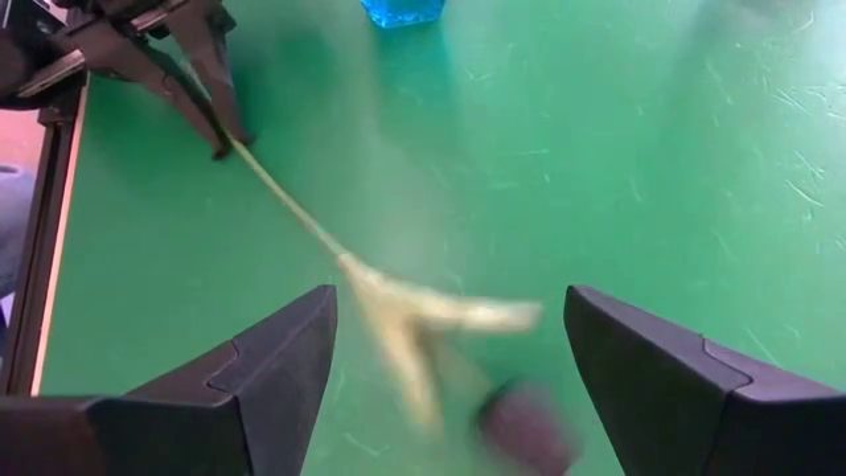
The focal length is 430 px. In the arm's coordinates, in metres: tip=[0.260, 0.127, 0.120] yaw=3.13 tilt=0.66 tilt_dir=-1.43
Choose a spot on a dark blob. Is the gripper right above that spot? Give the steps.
Dark blob: pixel (521, 423)
Going straight down, the gripper lands at: (469, 337)
Offset right in the image ≈ 0.024 m
Offset up in the image ≈ -0.043 m
Image right, in the arm's axes = (cos(yaw), sin(yaw)) = (cos(3.13), sin(3.13)) = (-1.000, 0.012)
Image up, in the arm's axes = (-sin(yaw), cos(yaw)) = (-0.012, -1.000)
Move = offset right × image right + offset up × image up = 0.024 × (-1.000, 0.012) + (-0.043) × (-0.012, -1.000) = (-0.023, 0.043) m
Target = tip + move = (0.260, 0.127) + (-0.023, 0.043) = (0.237, 0.170) m
Distance to move = √((-0.023)² + 0.043²) = 0.049 m
Lined up (within 0.02 m)? 0.049 ≥ 0.02, so no
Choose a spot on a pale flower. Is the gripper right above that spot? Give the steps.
Pale flower: pixel (423, 317)
Going straight down, the gripper lands at: (469, 337)
Offset right in the image ≈ -0.024 m
Offset up in the image ≈ 0.011 m
Image right, in the arm's axes = (cos(yaw), sin(yaw)) = (cos(3.13), sin(3.13)) = (-1.000, 0.012)
Image up, in the arm's axes = (-sin(yaw), cos(yaw)) = (-0.012, -1.000)
Move = offset right × image right + offset up × image up = -0.024 × (-1.000, 0.012) + 0.011 × (-0.012, -1.000) = (0.024, -0.011) m
Target = tip + move = (0.260, 0.127) + (0.024, -0.011) = (0.284, 0.116) m
Distance to move = √(0.024² + (-0.011)²) = 0.026 m
Lined up (within 0.02 m)? 0.026 ≥ 0.02, so no
